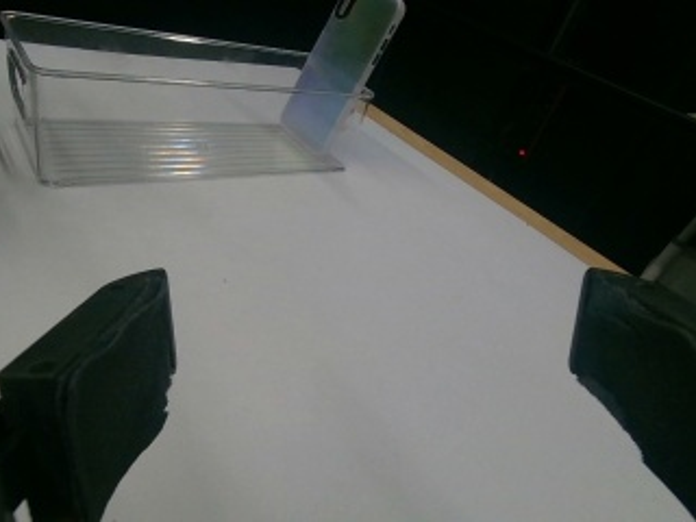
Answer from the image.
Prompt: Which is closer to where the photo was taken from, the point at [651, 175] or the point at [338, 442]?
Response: Between the point at [651, 175] and the point at [338, 442], the one that comes first in depth is the point at [338, 442].

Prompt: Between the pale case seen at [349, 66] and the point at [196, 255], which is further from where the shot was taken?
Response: Of the point at [196, 255] and the pale case seen at [349, 66], the one with the larger depth is the pale case seen at [349, 66].

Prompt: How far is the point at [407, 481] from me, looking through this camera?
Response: The distance between the lens and the point at [407, 481] is 0.204 m.

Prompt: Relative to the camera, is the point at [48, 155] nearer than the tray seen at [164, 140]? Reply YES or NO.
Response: YES

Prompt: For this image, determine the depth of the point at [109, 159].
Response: By my estimate, the point at [109, 159] is 0.326 m from the camera.

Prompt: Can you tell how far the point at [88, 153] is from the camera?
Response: The picture puts the point at [88, 153] at a depth of 0.324 m.

